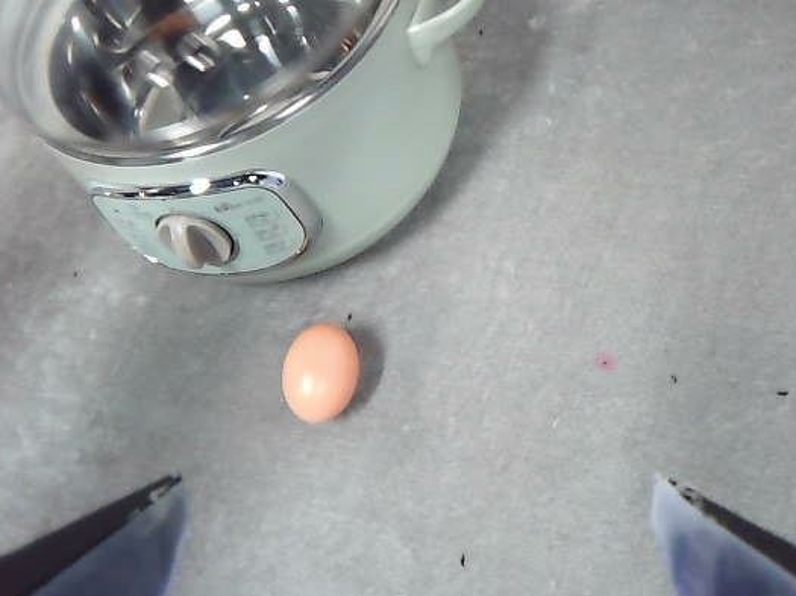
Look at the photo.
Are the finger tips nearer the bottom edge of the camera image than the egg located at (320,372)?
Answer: Yes.
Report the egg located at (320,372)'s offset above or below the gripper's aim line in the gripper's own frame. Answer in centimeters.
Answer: It's 6.9 cm down in the gripper's frame.
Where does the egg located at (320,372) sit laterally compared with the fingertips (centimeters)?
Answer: 6.3 cm to the left or so.
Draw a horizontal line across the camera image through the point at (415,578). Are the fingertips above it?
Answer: Yes.
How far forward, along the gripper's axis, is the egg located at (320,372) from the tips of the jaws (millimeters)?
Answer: I'd say 233 mm.
